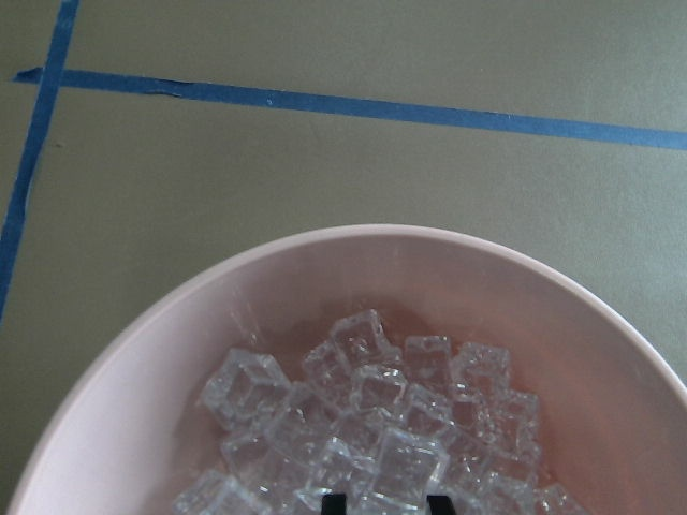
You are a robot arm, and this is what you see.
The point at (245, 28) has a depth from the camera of 27.0 cm.
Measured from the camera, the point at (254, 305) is 17.1 cm away.
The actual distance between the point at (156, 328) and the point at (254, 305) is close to 3.6 cm.
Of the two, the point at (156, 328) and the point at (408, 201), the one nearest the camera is the point at (156, 328).
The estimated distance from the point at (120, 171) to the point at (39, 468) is 15.8 cm.
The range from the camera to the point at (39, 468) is 12.8 cm.
